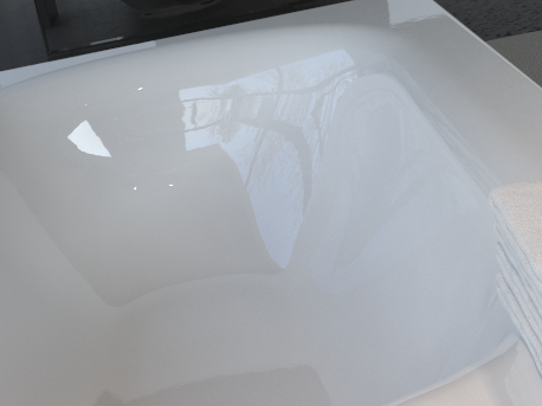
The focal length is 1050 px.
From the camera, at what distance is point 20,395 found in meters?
1.86

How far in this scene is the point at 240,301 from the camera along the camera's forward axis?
2.33 m

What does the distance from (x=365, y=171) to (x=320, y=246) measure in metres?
0.20

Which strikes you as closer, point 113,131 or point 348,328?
point 348,328

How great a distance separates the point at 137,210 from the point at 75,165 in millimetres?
187

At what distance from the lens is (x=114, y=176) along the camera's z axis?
2551mm

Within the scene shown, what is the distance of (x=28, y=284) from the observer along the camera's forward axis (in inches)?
87.6

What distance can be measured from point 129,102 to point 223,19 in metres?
1.41

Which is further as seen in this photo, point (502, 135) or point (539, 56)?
point (539, 56)

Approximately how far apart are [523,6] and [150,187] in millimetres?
1976

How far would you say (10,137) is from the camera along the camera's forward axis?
2.43m

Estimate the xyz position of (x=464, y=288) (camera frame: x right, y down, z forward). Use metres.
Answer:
(0.29, 0.13, 1.60)

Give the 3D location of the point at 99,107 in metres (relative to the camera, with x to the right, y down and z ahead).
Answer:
(-0.42, -0.23, 2.54)

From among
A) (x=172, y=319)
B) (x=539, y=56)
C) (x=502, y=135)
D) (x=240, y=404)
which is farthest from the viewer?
(x=539, y=56)

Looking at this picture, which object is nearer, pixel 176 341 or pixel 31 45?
pixel 176 341

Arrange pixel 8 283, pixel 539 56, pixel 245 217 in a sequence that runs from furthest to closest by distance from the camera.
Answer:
1. pixel 539 56
2. pixel 245 217
3. pixel 8 283

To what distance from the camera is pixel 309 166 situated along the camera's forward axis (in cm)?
247

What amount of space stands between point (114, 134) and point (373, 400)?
1.07 meters

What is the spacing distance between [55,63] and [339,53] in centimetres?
74

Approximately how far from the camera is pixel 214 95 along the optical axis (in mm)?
2561

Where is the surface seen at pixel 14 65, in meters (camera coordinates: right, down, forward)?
(-0.95, -0.51, 3.87)

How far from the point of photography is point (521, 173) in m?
1.54

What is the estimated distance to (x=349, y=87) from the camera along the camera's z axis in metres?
2.39
